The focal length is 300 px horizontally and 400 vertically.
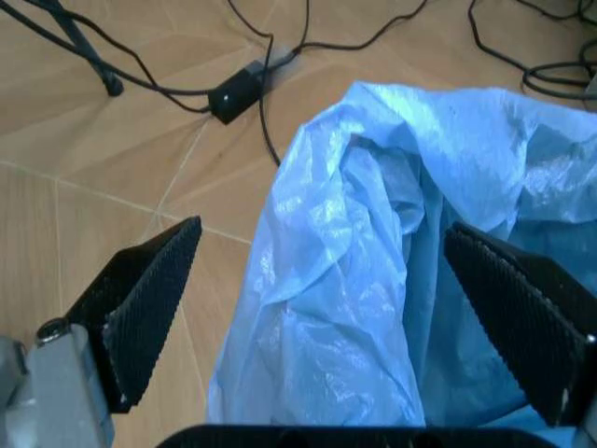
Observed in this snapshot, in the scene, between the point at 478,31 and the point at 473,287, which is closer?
the point at 473,287

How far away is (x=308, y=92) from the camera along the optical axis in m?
0.580

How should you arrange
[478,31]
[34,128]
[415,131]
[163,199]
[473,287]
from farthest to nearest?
1. [478,31]
2. [34,128]
3. [163,199]
4. [415,131]
5. [473,287]

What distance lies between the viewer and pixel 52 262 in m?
0.409

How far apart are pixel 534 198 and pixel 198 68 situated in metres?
0.609

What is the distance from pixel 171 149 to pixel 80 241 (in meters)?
0.170

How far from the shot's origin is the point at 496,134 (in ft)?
0.574

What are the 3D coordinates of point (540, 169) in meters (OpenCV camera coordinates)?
(0.146, -0.026, 0.180)

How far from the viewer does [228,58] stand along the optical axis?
0.640 m

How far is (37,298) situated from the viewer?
38.6 cm

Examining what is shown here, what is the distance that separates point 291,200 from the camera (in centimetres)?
13.9

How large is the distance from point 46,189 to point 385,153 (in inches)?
21.25

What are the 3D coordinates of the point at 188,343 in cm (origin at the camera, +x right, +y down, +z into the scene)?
(-12.9, 10.4, 35.8)

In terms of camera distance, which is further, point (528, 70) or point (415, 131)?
point (528, 70)

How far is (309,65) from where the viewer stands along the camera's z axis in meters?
0.623

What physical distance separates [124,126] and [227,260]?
0.306 meters

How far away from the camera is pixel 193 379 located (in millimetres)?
338

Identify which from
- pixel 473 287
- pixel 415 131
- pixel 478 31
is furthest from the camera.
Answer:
pixel 478 31

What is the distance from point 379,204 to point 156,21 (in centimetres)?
77.2

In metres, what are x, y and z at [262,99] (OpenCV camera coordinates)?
(-0.065, -0.176, 0.556)

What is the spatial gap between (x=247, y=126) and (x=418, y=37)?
426 millimetres

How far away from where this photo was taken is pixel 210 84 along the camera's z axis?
59.8cm
